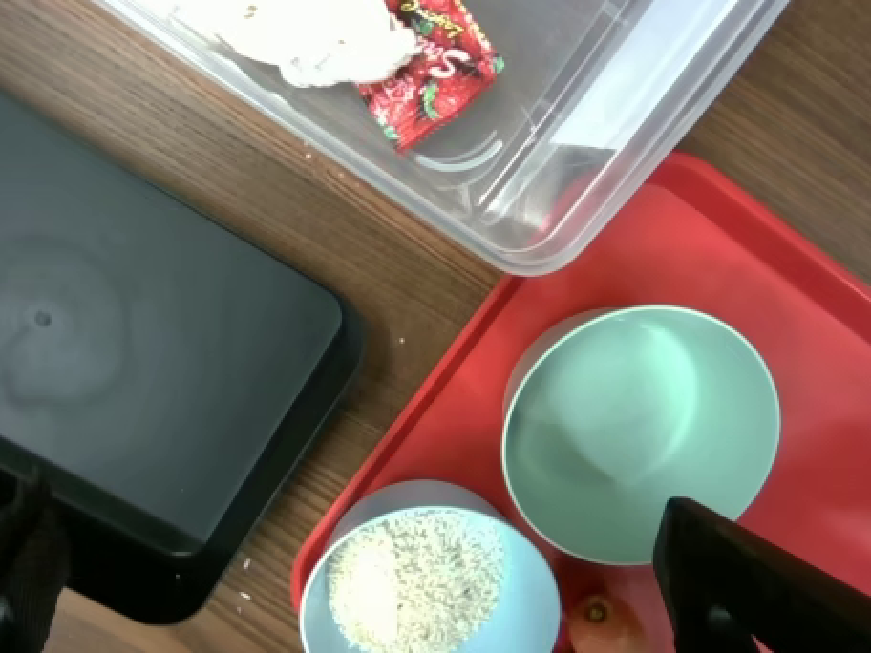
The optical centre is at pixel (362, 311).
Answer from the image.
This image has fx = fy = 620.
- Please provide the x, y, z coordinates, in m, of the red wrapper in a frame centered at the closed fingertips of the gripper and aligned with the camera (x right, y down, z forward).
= (0.031, -0.126, 0.160)
